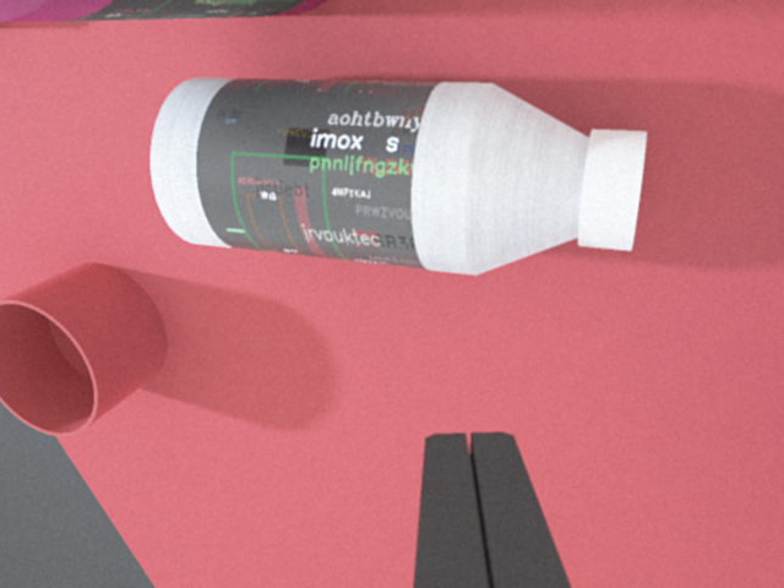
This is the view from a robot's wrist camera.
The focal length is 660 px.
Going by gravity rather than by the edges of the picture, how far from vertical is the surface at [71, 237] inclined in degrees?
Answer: 90°
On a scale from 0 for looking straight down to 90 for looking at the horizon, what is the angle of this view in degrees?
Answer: 30°
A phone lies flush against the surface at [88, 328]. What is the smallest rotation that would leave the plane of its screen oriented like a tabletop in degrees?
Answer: 90°
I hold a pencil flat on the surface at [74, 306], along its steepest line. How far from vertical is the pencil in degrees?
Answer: 0°
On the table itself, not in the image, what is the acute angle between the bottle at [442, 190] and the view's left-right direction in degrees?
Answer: 1°
